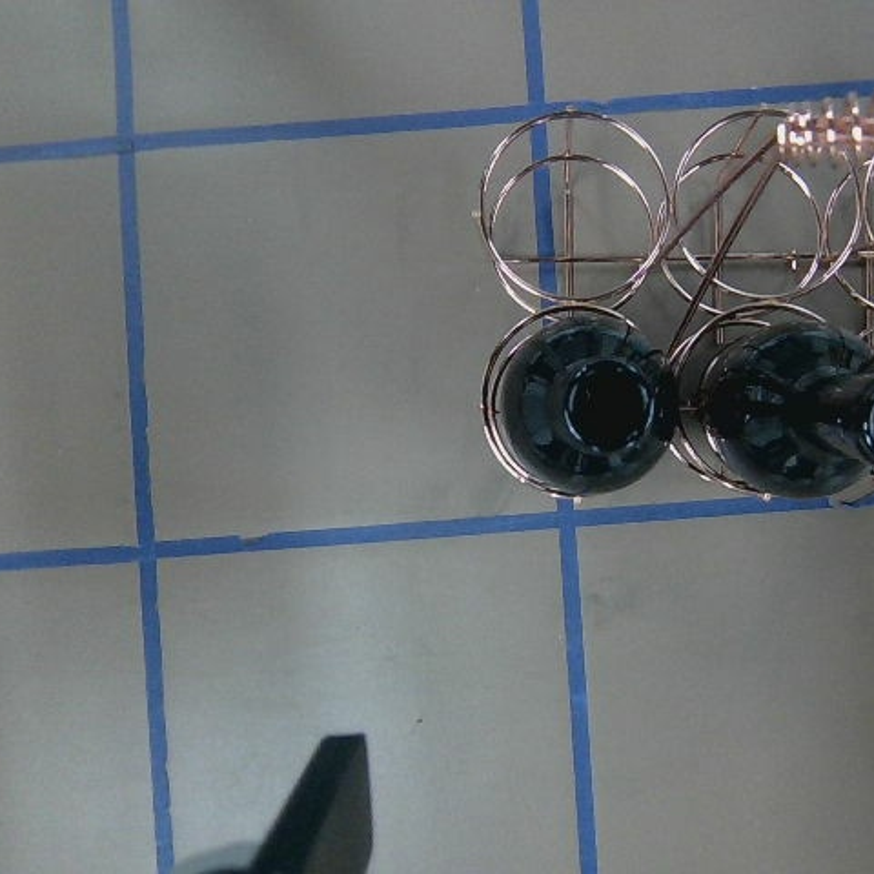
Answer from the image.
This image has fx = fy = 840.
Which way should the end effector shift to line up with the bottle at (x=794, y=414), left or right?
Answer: right
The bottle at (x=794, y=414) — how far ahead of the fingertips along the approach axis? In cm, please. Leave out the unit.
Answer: 15.3
